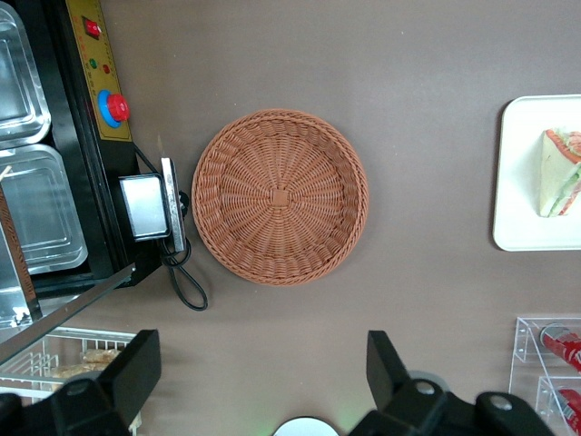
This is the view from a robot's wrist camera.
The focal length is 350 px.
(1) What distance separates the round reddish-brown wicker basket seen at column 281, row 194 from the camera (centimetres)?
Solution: 61.5cm
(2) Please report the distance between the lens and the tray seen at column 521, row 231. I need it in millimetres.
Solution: 625mm
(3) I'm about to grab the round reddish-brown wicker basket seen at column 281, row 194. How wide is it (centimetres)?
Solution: 28.9cm
